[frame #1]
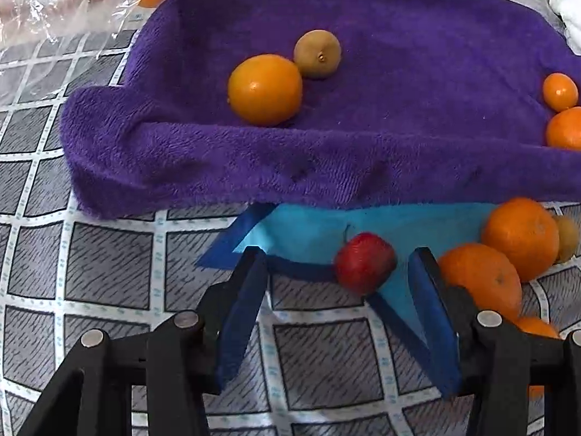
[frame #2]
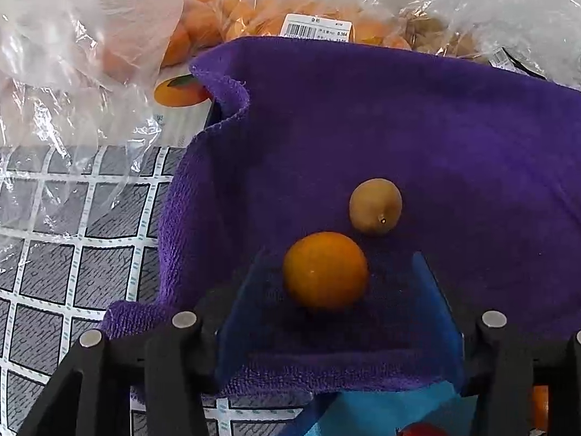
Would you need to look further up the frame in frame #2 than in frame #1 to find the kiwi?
no
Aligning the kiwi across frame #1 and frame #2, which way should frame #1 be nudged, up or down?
down
